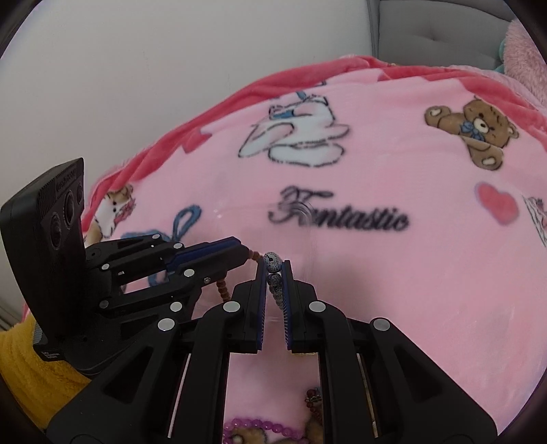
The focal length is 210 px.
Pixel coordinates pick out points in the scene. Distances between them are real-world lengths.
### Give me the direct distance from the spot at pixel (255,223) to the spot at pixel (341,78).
Around 49.5 centimetres, point to point.

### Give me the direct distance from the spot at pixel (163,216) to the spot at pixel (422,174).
Around 39.9 centimetres, point to point.

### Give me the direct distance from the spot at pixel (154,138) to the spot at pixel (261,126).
Around 46.2 centimetres, point to point.

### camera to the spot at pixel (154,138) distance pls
Looks like 61.3 centimetres.

